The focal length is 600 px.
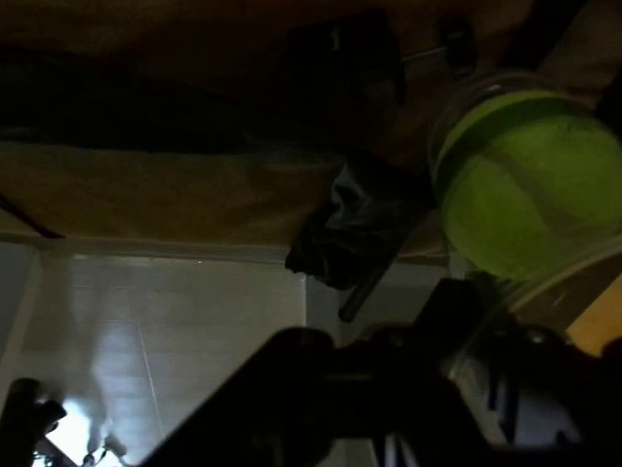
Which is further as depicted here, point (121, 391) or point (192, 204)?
point (121, 391)

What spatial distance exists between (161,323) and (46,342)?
1.408ft

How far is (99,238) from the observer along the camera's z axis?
0.579 meters

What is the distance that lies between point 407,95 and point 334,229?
0.454 feet

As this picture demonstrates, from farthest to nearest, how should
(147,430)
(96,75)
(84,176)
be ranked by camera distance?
(147,430)
(84,176)
(96,75)

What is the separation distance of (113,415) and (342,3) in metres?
2.698

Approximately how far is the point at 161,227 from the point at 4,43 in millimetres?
207

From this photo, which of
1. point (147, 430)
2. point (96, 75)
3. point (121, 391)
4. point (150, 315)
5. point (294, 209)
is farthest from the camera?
point (147, 430)

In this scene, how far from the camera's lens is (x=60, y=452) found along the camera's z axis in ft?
8.363

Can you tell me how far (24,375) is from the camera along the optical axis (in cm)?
240.4

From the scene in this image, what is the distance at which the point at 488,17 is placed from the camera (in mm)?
400

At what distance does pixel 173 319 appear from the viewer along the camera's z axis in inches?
83.88

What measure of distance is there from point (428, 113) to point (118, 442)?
2.919 metres

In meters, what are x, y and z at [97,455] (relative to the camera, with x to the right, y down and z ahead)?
(-1.018, 1.062, 2.949)

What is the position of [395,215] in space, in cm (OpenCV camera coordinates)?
(7.3, -1.6, 50.9)

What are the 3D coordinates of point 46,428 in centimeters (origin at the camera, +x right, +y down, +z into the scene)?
(-100.4, 74.1, 235.7)

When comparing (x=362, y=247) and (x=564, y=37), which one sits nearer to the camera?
(x=564, y=37)

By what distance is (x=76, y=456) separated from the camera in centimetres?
282.3

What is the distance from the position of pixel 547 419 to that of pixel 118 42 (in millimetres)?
387

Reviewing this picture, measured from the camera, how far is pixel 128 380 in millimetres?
2476

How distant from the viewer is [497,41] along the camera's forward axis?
41.6cm

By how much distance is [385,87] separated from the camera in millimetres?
422

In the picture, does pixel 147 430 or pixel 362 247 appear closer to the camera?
pixel 362 247
